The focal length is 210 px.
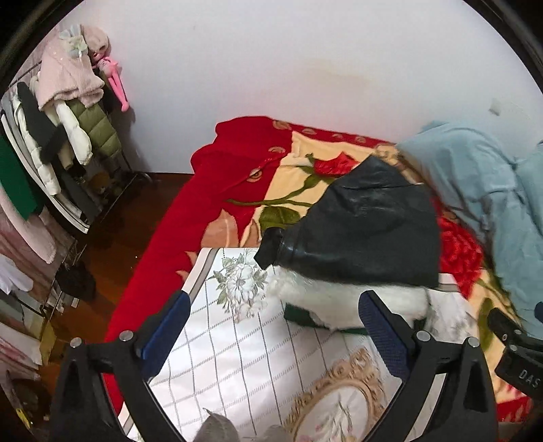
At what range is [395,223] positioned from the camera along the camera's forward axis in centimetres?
28.0

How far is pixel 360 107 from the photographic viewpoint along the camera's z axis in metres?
0.67

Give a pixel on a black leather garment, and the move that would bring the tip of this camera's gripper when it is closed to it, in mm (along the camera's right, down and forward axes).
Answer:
(367, 221), offset (145, -46, 162)

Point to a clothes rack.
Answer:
(61, 143)

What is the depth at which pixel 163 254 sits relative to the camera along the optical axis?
465 mm

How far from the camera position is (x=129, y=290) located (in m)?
0.41

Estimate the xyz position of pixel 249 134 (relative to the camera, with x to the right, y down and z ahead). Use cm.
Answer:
(-8.2, -37.0, 76.8)

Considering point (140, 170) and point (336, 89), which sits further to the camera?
point (140, 170)

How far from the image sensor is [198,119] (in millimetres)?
909

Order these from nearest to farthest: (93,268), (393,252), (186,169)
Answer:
(393,252)
(93,268)
(186,169)

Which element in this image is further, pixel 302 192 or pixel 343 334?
pixel 302 192

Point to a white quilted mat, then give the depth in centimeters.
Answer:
(244,356), 33.5 centimeters

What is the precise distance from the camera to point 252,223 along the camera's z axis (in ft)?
1.75

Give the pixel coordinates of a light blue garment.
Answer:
(481, 190)

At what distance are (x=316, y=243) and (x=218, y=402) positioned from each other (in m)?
0.34

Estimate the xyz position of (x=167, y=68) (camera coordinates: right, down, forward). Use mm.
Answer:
(-482, -747, 676)

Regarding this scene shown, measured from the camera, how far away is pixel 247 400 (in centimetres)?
28.3

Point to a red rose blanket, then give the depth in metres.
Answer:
(237, 177), 0.634 metres

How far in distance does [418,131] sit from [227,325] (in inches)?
36.69

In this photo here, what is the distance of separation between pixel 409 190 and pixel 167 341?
0.38 m

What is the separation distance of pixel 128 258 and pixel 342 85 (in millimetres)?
1271

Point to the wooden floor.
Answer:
(112, 245)

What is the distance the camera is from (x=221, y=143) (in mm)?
728
